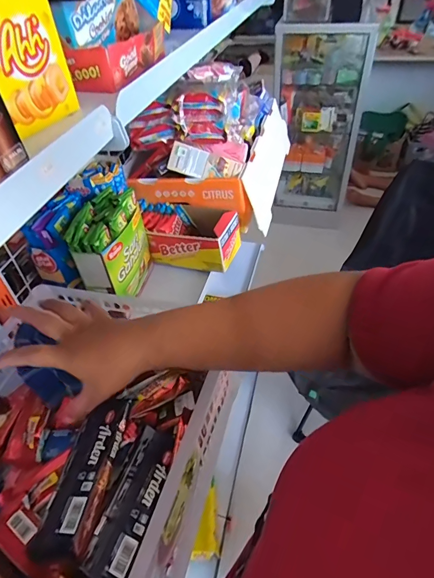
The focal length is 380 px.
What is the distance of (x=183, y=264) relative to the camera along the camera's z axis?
0.780 metres

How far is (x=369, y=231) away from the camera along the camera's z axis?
3.973ft

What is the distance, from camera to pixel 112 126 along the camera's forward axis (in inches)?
13.94

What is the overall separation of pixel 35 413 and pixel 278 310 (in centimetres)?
33.3

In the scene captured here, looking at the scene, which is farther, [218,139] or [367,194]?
[367,194]

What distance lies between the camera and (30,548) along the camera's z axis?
0.348 meters

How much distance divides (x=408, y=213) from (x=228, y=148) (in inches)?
24.42

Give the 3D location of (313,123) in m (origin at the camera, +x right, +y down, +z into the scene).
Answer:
(0.517, -0.883, 2.027)

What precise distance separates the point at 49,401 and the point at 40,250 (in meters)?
0.276

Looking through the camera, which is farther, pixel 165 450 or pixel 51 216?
pixel 51 216

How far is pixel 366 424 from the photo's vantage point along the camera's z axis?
282mm

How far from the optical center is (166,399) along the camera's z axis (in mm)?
511

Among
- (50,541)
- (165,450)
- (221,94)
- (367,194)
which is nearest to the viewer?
(50,541)

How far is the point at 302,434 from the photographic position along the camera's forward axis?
143.8cm

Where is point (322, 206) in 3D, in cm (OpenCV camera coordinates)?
(66.3, -51.5, 238.0)

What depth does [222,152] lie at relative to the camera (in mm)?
813

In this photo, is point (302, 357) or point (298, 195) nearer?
point (302, 357)

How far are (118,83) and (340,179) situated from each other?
7.539 feet

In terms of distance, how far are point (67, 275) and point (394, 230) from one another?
0.952 meters

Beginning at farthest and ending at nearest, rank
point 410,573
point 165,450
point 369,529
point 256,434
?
point 256,434 > point 165,450 > point 369,529 > point 410,573

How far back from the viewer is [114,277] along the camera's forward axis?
64.4 cm

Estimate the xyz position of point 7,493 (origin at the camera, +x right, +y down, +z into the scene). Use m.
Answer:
(-0.225, 0.220, 0.409)

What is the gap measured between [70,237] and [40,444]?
30.6 cm
